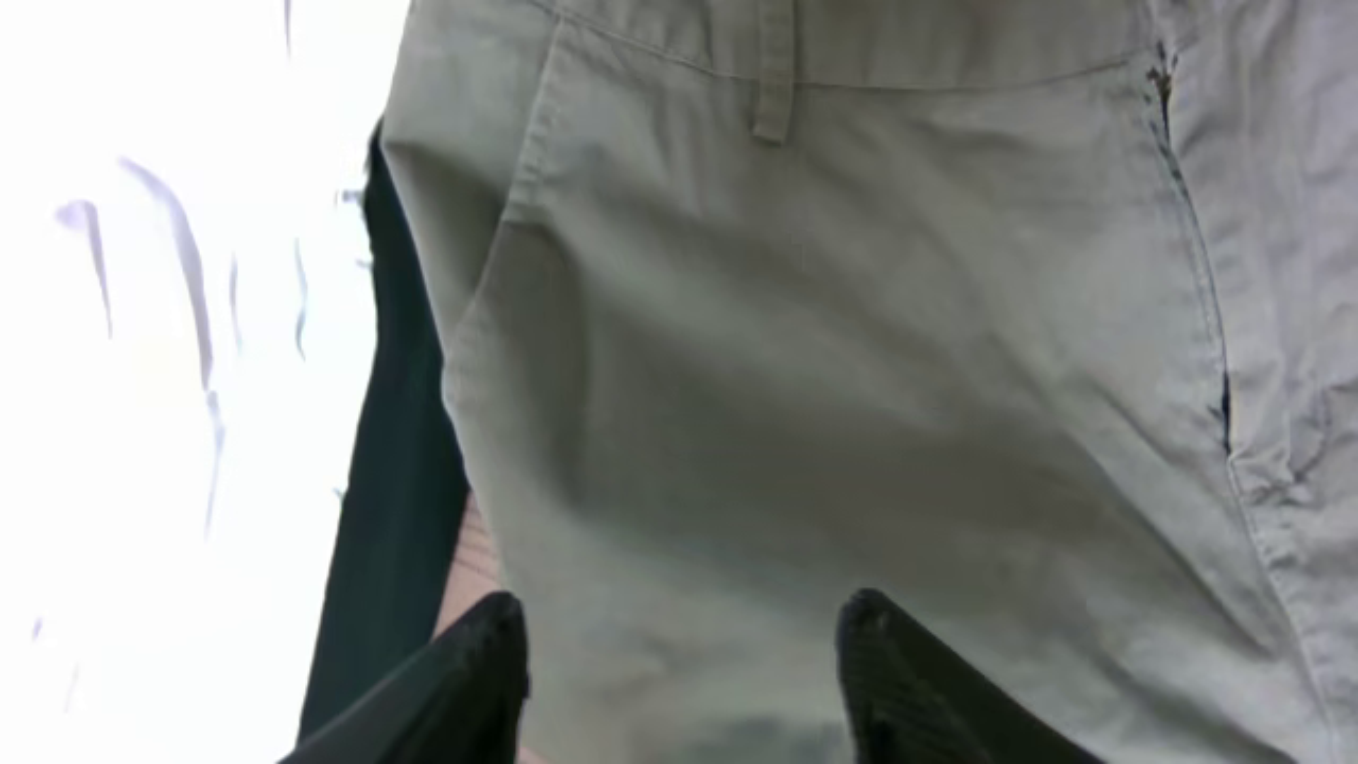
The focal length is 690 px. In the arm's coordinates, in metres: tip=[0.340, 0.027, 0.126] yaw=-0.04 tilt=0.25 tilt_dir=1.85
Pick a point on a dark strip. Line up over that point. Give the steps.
Dark strip: at (404, 529)
Spot straight below the gripper: (715, 398)
Offset right in the picture ~ -0.110 m
Offset up in the picture ~ -0.051 m
Picture right, in the arm's axes = (cos(yaw), sin(yaw)) = (cos(-0.04), sin(-0.04)) = (0.999, -0.040)
Picture up, in the arm's axes = (-sin(yaw), cos(yaw)) = (0.040, 0.999)
Move = offset right * picture right + offset up * picture up = -0.110 * (0.999, -0.040) + (-0.051) * (0.040, 0.999) = (-0.112, -0.047) m
New position = tip + move = (0.340, 0.027) + (-0.112, -0.047) = (0.228, -0.020) m
Length of the move = sqrt((-0.112)**2 + (-0.047)**2) = 0.121 m
Lined up already (within 0.02 m)? 0.121 >= 0.02, so no
